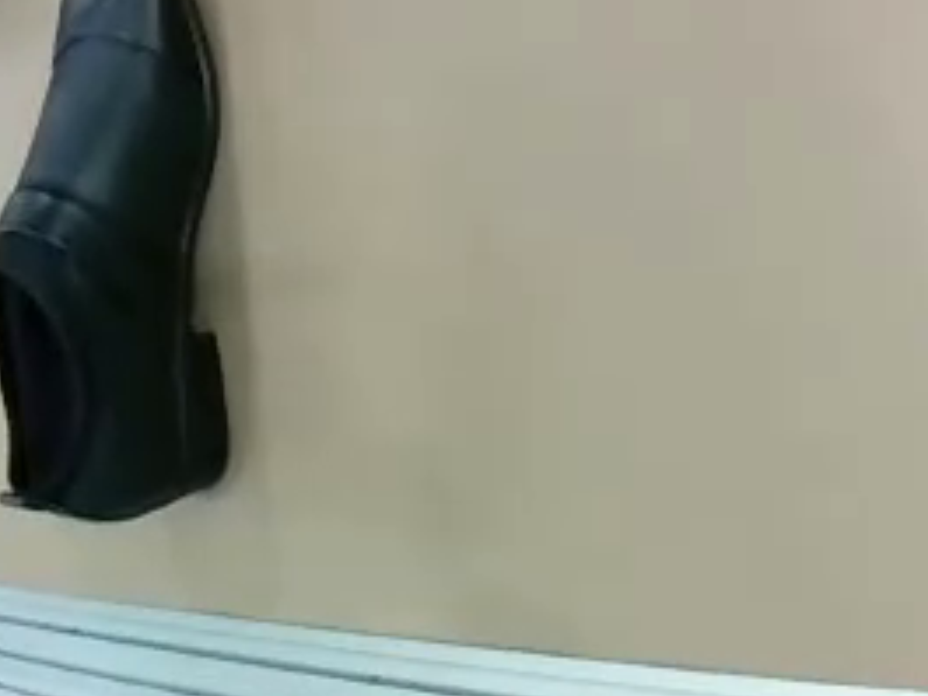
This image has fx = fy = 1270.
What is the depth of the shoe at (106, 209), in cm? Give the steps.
Actual size ≈ 8.3 cm
Edge pixels: (3, 212), (199, 207)
Size in the image = √((199 − 3)² + (212 − 207)²) = 196 px
Distance from the camera = focal length × actual size / size in the image = 1270 × 8.3 / 196 = 53.8 cm
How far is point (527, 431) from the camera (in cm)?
46.0
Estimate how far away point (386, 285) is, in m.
0.494
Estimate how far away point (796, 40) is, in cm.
36.0
